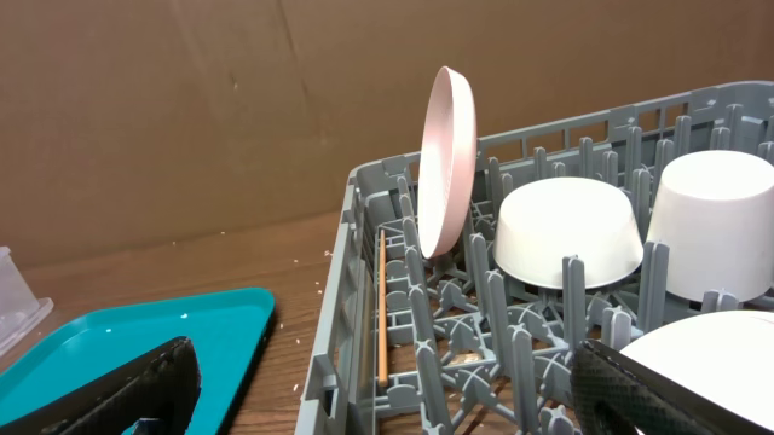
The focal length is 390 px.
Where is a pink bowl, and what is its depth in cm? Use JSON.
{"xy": [457, 133], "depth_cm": 29.9}
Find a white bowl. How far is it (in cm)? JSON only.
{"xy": [565, 218], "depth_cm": 29.2}
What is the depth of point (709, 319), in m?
0.178
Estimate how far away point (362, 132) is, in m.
0.585
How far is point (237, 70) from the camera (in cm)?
55.6
